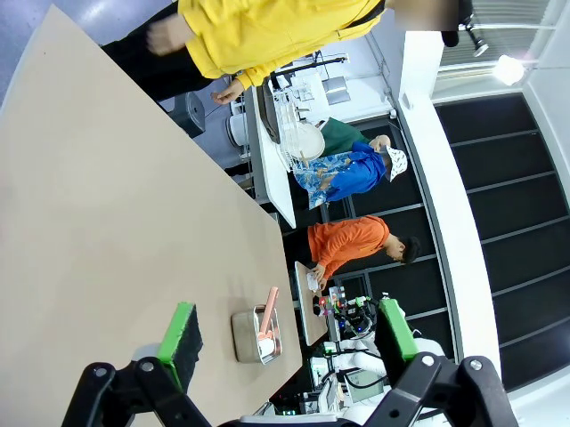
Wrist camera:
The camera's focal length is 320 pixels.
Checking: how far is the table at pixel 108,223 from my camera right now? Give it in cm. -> Roughly 35.2cm
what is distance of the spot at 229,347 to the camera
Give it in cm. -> Roughly 60.3cm
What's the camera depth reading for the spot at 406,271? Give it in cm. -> Roughly 369.8cm
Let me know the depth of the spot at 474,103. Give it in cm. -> Roughly 370.1cm
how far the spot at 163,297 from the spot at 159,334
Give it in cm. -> Roughly 5.5cm
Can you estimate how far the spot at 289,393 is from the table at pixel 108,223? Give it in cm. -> Roughly 201.0cm
